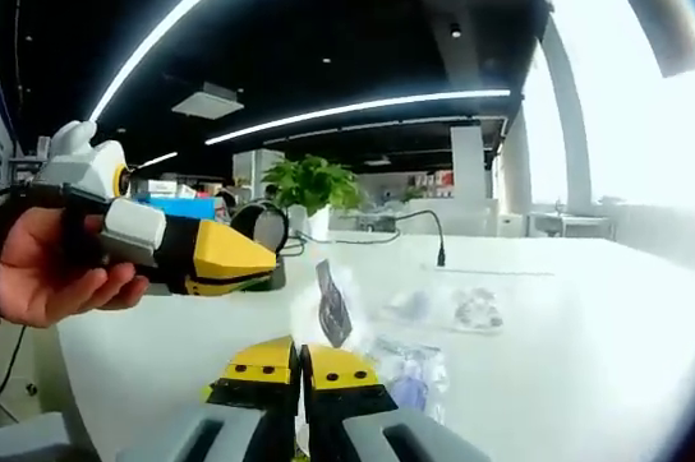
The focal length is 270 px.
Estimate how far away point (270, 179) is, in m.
0.956
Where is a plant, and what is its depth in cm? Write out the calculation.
Pixel: (312, 183)
Edge pixels: (277, 190), (354, 177)
Size in the image = sqrt((354 - 277)^2 + (190 - 177)^2) = 78 px
Real size: about 28.1 cm
Distance from the camera = focal length * real size / size in the image = 270 * 28.1 / 78 = 97.3 cm
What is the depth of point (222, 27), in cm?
229.1
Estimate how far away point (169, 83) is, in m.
3.230
